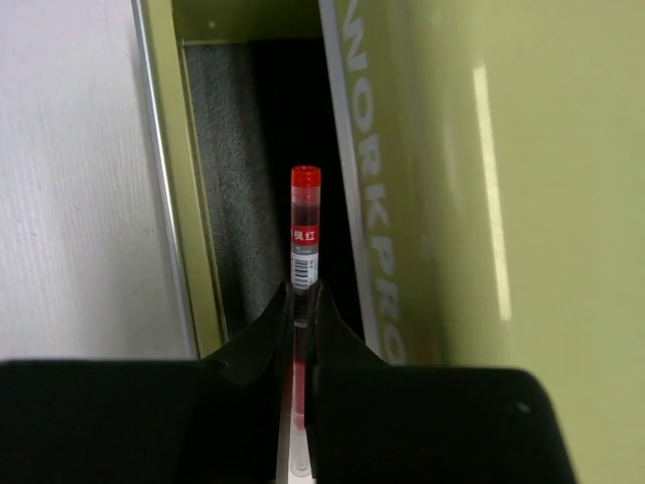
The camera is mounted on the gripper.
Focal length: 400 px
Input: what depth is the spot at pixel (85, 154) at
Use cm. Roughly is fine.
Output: 25cm
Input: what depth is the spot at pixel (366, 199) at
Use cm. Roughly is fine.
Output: 14cm
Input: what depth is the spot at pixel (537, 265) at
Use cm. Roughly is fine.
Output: 10cm
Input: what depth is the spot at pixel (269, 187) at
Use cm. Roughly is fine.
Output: 26cm
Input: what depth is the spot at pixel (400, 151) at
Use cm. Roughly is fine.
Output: 11cm
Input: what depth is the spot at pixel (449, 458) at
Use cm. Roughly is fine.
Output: 3cm
